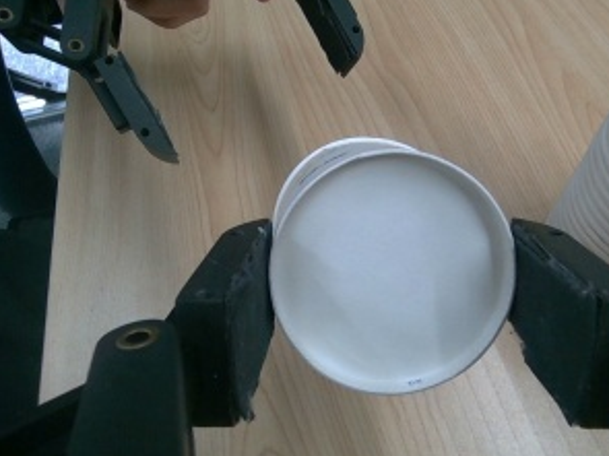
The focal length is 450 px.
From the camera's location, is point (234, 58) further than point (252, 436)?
Yes

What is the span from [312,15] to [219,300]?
156 mm

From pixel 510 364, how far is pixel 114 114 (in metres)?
0.192

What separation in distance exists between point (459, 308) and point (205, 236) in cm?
18.6

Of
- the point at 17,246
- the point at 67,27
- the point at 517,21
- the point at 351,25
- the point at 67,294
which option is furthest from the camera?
the point at 17,246

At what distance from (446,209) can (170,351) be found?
57 mm

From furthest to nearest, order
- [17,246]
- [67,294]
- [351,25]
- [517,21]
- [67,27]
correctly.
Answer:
[17,246], [517,21], [67,294], [351,25], [67,27]

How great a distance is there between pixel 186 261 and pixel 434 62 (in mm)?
209

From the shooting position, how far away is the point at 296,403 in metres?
0.200

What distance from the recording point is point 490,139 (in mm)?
261

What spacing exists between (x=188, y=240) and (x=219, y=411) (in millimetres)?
188

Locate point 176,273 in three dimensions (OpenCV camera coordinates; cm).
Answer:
(-6.6, 2.4, 24.4)

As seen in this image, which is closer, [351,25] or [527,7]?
[351,25]

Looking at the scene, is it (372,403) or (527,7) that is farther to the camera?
(527,7)

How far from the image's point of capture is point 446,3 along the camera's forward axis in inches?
13.18

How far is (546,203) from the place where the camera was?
233 mm

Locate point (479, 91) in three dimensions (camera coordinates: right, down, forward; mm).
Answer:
(115, -89, 282)

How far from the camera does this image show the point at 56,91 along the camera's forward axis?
3.845 feet

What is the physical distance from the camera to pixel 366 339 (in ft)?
0.298

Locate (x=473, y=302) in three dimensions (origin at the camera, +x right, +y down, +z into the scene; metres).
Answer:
(0.035, 0.015, 0.089)

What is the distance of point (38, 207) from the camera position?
478 millimetres

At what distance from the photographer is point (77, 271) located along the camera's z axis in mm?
255

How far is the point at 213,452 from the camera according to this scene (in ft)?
0.641
